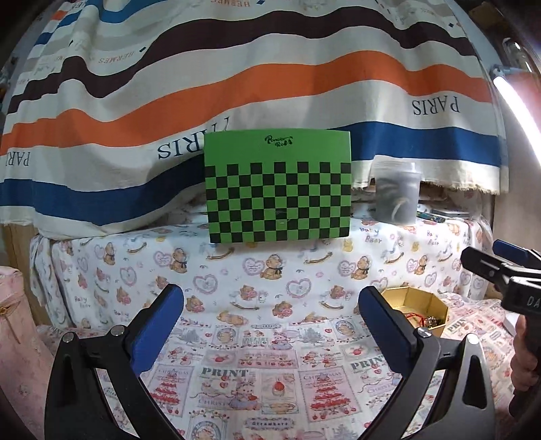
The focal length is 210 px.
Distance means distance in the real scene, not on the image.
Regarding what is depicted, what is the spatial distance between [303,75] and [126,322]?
1.773 ft

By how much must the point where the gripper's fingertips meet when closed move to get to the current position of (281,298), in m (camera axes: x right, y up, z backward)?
(0.018, -0.069, -0.154)

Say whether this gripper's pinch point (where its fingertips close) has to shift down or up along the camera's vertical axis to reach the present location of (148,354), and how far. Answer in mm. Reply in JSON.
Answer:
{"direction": "down", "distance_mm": 18}

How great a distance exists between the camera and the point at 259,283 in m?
0.277

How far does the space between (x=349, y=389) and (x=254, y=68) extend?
440 mm

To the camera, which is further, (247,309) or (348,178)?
(247,309)

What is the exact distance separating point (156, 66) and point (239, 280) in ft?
1.145

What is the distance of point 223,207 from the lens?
23.3cm

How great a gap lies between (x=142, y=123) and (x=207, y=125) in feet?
0.341

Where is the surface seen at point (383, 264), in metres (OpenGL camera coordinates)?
(0.177, -0.060, -0.282)

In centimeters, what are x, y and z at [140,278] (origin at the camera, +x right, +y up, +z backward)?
(-19.6, -7.9, -26.6)

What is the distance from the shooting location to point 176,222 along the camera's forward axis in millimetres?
358

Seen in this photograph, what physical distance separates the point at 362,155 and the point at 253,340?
31.9 centimetres

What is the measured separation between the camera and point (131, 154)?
236 millimetres

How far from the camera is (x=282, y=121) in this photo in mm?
326

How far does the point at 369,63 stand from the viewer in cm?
24.0

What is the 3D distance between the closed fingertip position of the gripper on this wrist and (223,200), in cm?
12.9

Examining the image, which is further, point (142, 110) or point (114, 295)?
point (114, 295)

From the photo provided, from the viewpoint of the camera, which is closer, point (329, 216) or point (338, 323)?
point (329, 216)

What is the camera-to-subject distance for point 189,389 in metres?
0.159

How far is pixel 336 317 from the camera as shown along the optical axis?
29.9 centimetres

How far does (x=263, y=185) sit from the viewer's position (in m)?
0.229

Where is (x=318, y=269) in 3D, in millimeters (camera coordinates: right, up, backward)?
(69, -61, -279)

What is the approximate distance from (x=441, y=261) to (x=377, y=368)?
24.4cm

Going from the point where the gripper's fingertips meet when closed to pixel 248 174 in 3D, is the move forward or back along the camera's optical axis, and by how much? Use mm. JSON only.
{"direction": "forward", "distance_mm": 94}
